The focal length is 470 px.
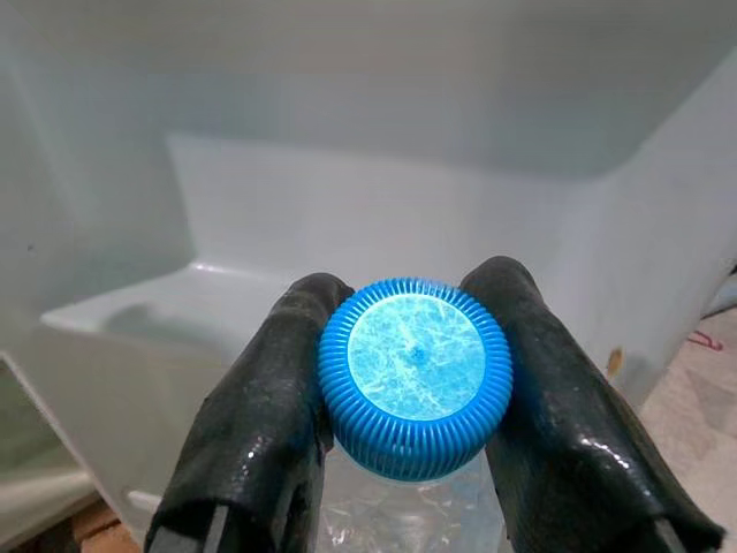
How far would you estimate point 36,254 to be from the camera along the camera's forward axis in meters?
0.290

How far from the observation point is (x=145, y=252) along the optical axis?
0.323 metres

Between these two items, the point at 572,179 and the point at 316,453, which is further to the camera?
the point at 572,179

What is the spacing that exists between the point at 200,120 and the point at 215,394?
235mm

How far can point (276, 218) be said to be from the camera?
0.294 m

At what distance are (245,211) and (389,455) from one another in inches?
9.94

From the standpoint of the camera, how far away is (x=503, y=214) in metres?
0.250

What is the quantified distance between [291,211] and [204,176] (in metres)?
0.058

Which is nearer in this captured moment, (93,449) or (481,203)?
(481,203)

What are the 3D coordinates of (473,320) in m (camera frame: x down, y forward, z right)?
(0.008, 0.072, 0.016)

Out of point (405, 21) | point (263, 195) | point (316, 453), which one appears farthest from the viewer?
point (263, 195)

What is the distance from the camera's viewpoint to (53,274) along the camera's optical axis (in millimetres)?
301

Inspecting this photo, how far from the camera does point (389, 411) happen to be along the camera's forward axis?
65 millimetres

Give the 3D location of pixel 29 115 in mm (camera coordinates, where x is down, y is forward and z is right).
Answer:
(-89, 264, -194)

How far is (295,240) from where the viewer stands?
299mm

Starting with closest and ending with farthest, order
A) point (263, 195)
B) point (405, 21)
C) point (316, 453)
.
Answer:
1. point (316, 453)
2. point (405, 21)
3. point (263, 195)

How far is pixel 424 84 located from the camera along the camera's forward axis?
0.219 meters

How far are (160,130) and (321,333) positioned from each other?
9.66 inches

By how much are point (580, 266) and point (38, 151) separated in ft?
1.042

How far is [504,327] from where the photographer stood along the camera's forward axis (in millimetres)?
76

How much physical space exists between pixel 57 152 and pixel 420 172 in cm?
22.1

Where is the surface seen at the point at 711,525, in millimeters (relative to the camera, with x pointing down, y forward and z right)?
(31, 55, 41)

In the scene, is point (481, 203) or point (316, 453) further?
point (481, 203)
